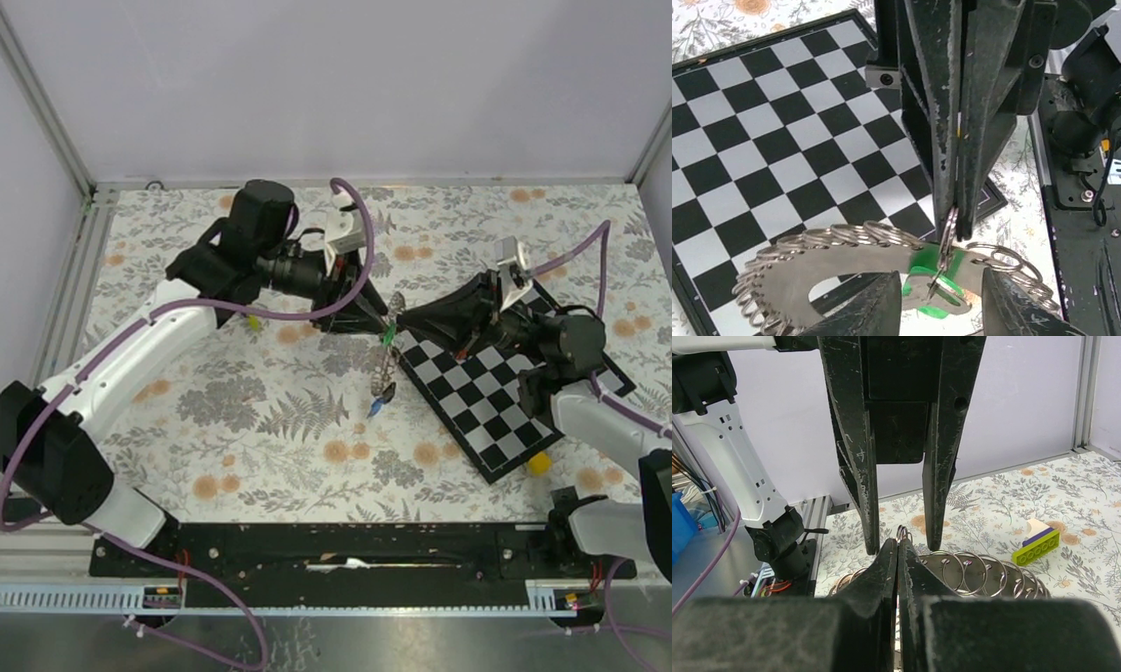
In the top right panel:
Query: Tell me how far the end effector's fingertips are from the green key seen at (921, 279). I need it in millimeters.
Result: approximately 16mm
